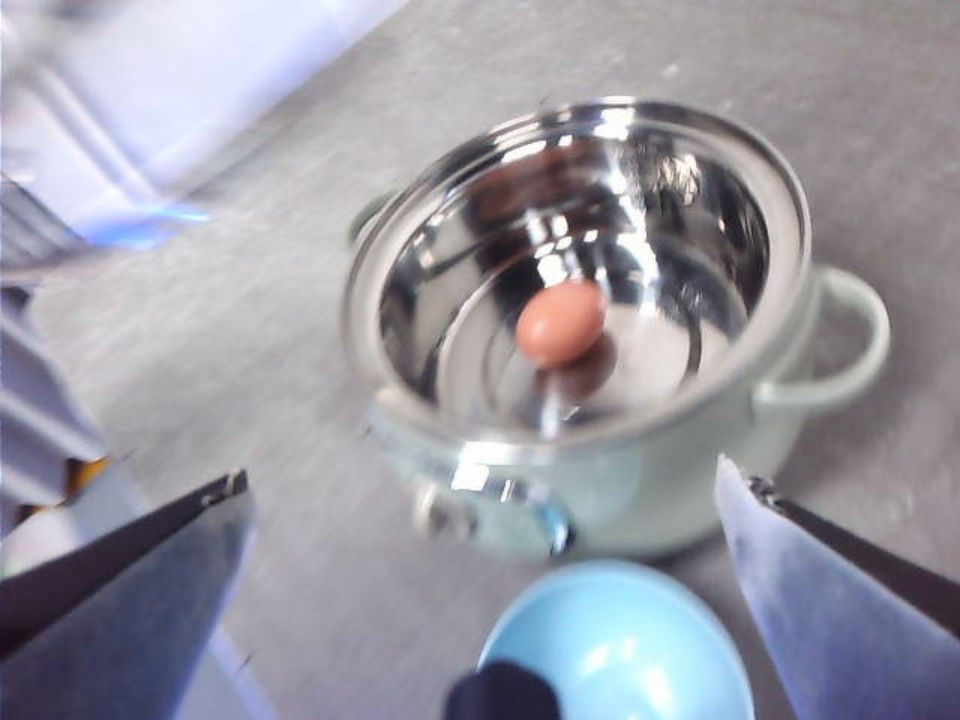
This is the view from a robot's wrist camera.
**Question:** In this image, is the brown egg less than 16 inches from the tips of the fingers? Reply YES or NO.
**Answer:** YES

